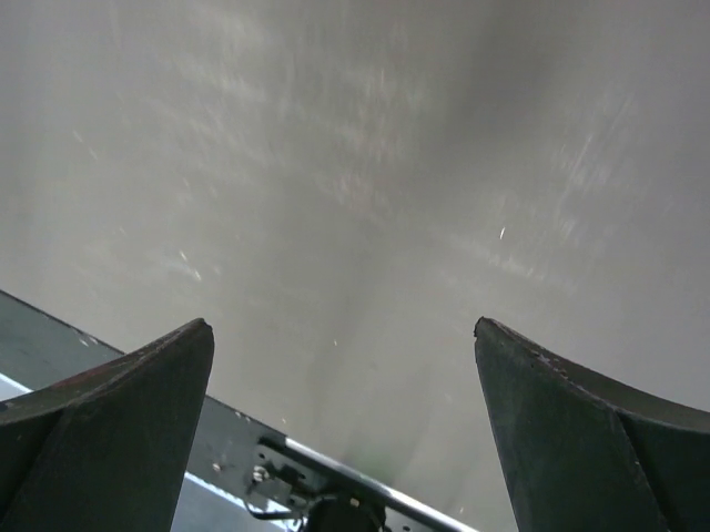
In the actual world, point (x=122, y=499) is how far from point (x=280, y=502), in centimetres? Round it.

Point (x=122, y=499) and point (x=280, y=502) sit about 36 centimetres from each other.

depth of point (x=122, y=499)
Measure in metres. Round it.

Point (x=122, y=499) appears at a camera distance of 0.09 metres.

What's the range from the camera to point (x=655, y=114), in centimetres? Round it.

From the viewpoint of this photo, point (x=655, y=114) is 20 centimetres away.

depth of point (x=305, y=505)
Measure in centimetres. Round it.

Point (x=305, y=505) has a depth from the camera of 40 centimetres.

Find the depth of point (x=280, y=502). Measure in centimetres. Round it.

From the lens, point (x=280, y=502) is about 41 centimetres away.

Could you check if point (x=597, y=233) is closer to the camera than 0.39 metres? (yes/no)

yes

